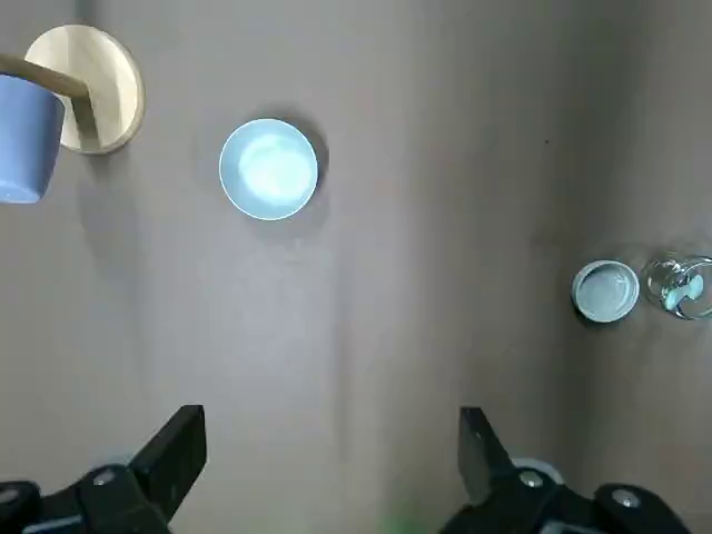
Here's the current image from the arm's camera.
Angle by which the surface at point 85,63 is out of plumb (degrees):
89
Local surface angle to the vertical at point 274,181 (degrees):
88
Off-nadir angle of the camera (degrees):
11
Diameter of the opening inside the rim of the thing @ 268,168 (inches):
4.6
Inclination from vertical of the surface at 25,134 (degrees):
35
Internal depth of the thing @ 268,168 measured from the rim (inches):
1.0
